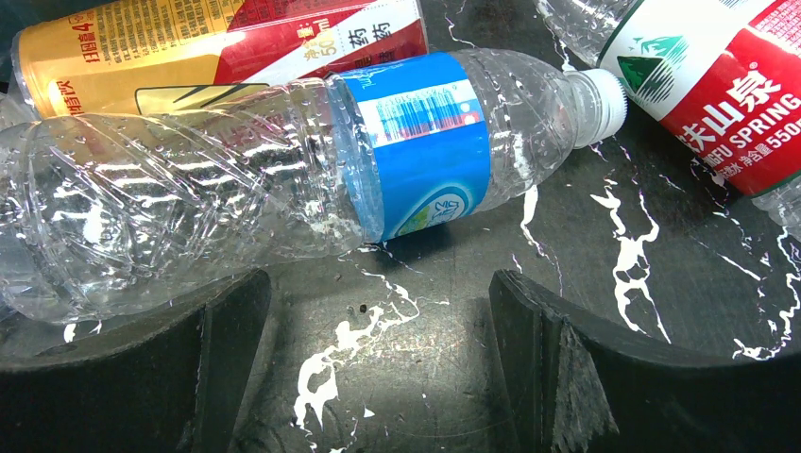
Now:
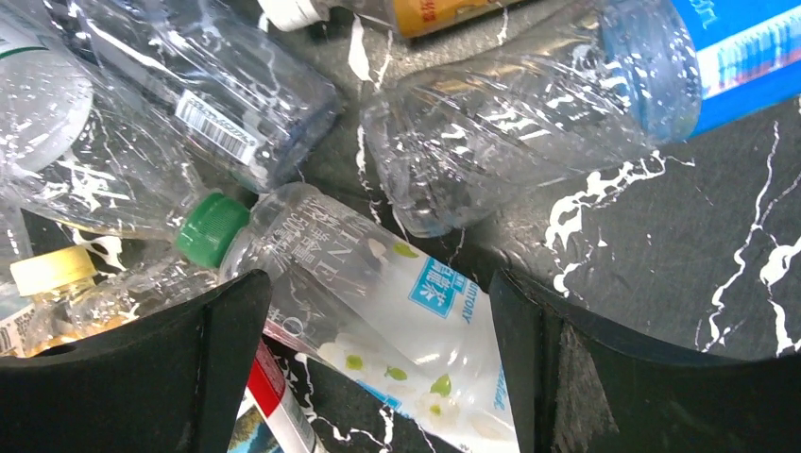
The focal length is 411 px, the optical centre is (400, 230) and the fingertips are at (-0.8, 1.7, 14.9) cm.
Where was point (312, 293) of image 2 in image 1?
out of view
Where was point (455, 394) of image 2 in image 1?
out of view
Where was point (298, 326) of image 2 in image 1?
out of view
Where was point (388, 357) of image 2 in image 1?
out of view
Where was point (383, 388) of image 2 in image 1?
out of view
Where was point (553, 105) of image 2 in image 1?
[206, 183]
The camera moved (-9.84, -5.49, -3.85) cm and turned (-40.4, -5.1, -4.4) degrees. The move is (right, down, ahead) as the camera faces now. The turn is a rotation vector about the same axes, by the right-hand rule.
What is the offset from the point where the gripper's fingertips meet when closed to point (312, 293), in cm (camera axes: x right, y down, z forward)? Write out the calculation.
Same point in image 1: out of view, so can't triangulate
Depth ≈ 15.6 cm
Right of the camera = (x - centre x) * depth / focal length = (312 - 400) * 15.6 / 411 = -3.3 cm
Down from the camera = (y - centre y) * depth / focal length = (293 - 230) * 15.6 / 411 = 2.4 cm
From the fingertips = (right, down, depth) - fingertips = (-3.3, 2.4, 15.6) - (-0.8, 1.7, 14.9) = (-2.5, 0.7, 0.7) cm
Between the fingers? maybe
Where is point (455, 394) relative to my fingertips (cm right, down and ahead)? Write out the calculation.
Same point in image 1: out of view, so can't triangulate
Depth ≈ 16.1 cm
Right of the camera = (x - centre x) * depth / focal length = (455 - 400) * 16.1 / 411 = 2.2 cm
Down from the camera = (y - centre y) * depth / focal length = (394 - 230) * 16.1 / 411 = 6.4 cm
From the fingertips = (right, down, depth) - fingertips = (2.2, 6.4, 16.1) - (-0.8, 1.7, 14.9) = (3.0, 4.7, 1.2) cm
Between the fingers? no
